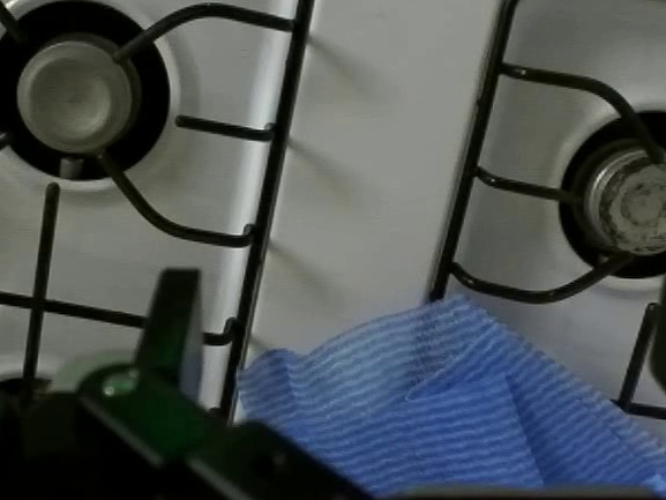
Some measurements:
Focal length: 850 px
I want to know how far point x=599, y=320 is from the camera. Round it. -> About 52 cm.
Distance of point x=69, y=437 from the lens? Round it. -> About 11 cm.
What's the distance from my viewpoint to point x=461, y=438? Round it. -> About 48 cm.
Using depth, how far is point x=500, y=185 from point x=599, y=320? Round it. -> About 12 cm.
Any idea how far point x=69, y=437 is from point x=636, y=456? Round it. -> About 44 cm.
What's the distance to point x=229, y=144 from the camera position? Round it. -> About 47 cm.
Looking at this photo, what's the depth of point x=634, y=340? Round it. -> About 53 cm.
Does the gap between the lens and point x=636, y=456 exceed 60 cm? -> Nope.
